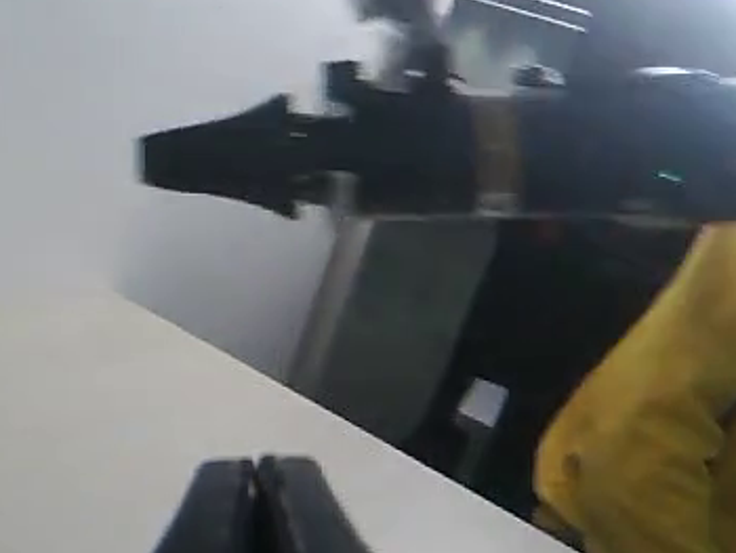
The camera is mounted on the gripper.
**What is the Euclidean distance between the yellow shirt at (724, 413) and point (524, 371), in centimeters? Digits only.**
139.5

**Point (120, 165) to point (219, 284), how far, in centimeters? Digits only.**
33.5

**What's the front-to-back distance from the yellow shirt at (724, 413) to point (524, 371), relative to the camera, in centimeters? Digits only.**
139.3

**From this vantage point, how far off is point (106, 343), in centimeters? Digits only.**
102.8

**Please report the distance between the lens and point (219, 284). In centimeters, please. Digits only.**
139.5

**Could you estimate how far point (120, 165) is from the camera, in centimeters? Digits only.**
109.5

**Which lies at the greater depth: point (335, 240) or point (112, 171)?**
point (335, 240)

